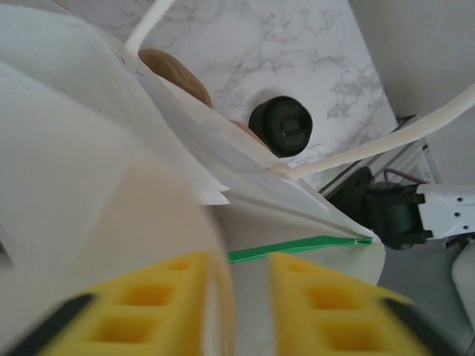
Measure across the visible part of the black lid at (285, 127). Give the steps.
Real size: about 8.8 cm
Edges: (262, 103), (304, 146)
Size in the image = sqrt((304 - 262)^2 + (146 - 103)^2) = 60 px
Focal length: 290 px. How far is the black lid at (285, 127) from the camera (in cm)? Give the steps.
Distance = focal length * real size / size in the image = 290 * 8.8 / 60 = 42.5 cm
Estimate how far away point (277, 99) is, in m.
0.410
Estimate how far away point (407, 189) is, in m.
0.374
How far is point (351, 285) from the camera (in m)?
0.069
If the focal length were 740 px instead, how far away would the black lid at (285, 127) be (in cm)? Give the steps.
Distance = focal length * real size / size in the image = 740 * 8.8 / 60 = 108.5 cm
